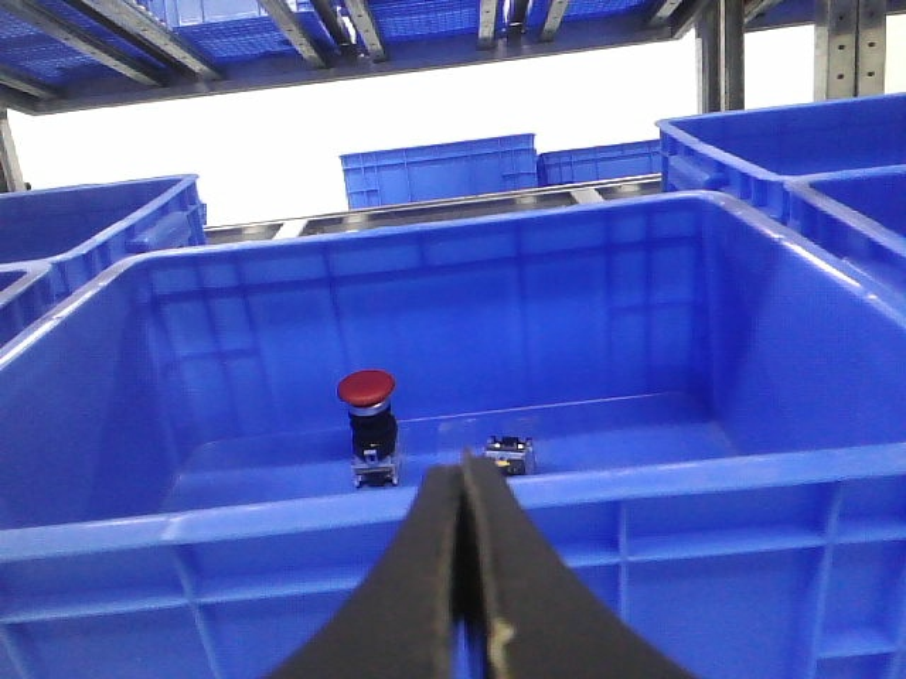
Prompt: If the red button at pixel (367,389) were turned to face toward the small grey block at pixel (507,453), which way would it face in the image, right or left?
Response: right

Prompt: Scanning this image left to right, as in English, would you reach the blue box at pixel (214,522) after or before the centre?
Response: before

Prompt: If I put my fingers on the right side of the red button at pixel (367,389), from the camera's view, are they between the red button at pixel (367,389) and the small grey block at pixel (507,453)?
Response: yes

